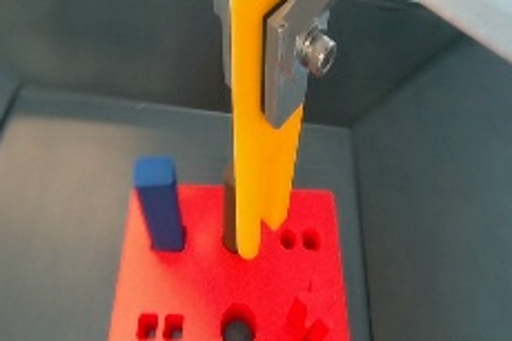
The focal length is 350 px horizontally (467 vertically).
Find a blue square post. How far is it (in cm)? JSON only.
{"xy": [156, 179], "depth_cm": 28.4}
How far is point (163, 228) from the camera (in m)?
0.330
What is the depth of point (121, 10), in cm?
42.1
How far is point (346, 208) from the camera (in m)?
0.455
